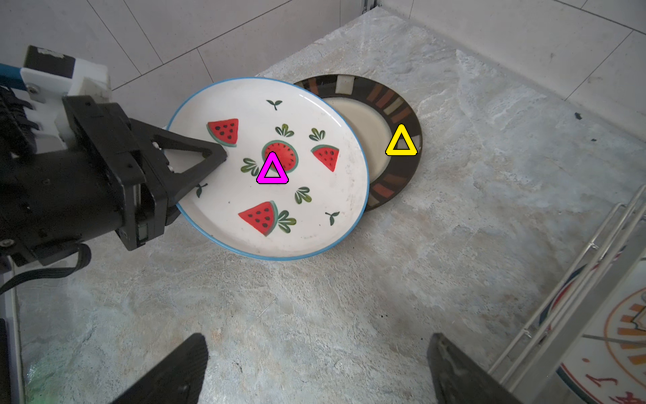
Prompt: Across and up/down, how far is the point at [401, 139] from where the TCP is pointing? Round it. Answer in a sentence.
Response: To center the point at [401, 139] on the tool axis, the gripper moves 12 cm to the right and 4 cm up.

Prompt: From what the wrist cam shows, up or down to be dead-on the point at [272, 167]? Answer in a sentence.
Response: Per the wrist feed, pointing the jaws at the point at [272, 167] needs a move up.

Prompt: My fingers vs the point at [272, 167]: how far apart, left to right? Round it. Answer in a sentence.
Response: To line the gripper up with the point at [272, 167], it needs to move 4 cm to the left.

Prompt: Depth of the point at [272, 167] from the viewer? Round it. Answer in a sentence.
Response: From the lens, the point at [272, 167] is about 24 cm away.

